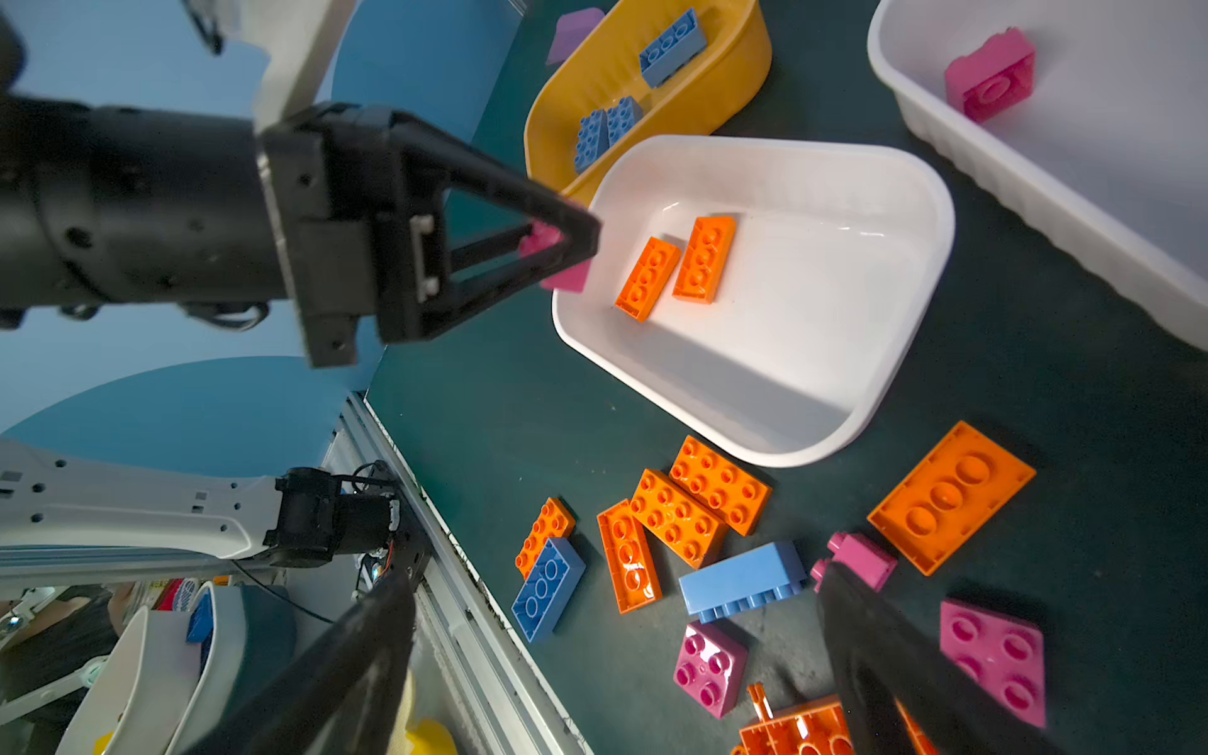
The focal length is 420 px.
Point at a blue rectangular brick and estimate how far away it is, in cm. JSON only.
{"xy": [757, 577], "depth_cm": 22.8}
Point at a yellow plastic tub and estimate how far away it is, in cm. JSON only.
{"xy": [715, 85], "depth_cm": 32.8}
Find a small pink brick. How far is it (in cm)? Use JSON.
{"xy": [991, 643], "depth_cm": 17.4}
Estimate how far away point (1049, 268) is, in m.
0.208
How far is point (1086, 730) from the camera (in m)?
0.165
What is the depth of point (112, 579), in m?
0.602
